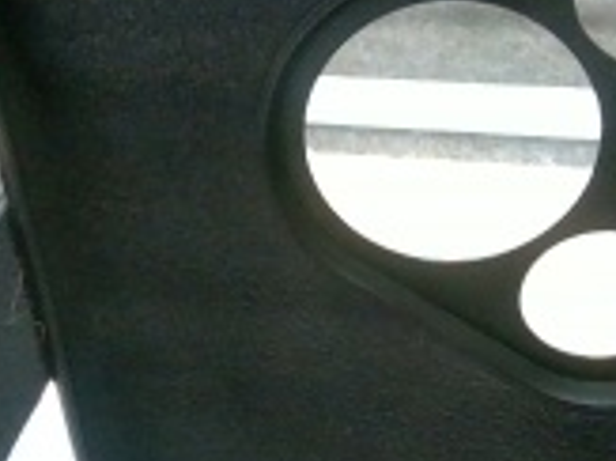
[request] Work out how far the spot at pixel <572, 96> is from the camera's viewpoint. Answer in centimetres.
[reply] about 118.1cm
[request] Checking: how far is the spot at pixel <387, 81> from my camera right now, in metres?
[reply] about 1.266m
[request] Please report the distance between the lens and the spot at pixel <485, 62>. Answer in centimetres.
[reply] about 125.0cm
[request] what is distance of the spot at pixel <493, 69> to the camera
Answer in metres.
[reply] about 1.240m
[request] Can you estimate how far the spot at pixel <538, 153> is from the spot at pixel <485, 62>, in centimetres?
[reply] about 19.8cm
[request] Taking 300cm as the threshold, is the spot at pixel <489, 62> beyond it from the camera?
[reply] no
